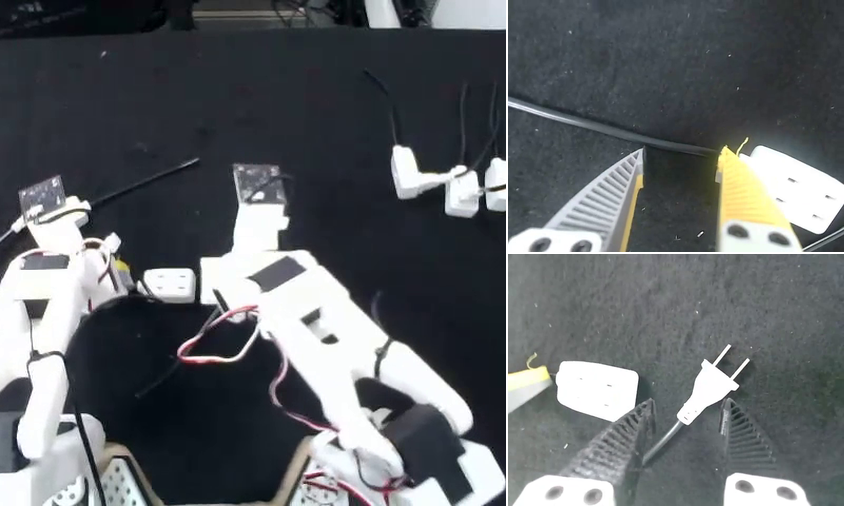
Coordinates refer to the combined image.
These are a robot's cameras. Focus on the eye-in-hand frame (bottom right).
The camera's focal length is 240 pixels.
Question: Can you tell how far the white two-prong plug at (x=712, y=387) is from the camera, in centimetres?
Answer: 13.9

Question: Depth of the white outlet socket block at (x=596, y=389) from the viewer, in centimetres?
Answer: 14.4

Question: Need depth of pixel (x=691, y=440) from the camera. Use centimetres.
Answer: 15.2

Question: How far off is pixel (x=733, y=456) from whoever took this picture, in centimetres?
Answer: 8.9

Question: Tell me the distance from the viewpoint to pixel (x=599, y=380). Use centimetres.
Answer: 14.3

Question: pixel (x=686, y=462) further than 10 cm from cam
(Y/N)
Answer: Y

Question: How far is the white outlet socket block at (x=596, y=389) away from the white two-prong plug at (x=712, y=387), in centimetres?
Answer: 6.9

Question: How far does pixel (x=838, y=355) lie from the point of view of this shot, in centimetres?
Answer: 12.7

